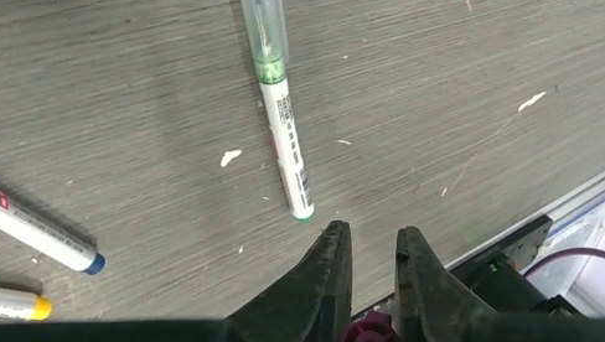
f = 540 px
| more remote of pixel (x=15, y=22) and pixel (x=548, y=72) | Pixel (x=548, y=72). |
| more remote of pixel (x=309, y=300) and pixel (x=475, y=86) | Pixel (x=475, y=86). |
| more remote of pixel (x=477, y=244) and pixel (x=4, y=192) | Pixel (x=477, y=244). |
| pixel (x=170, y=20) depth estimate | 0.19 meters. |
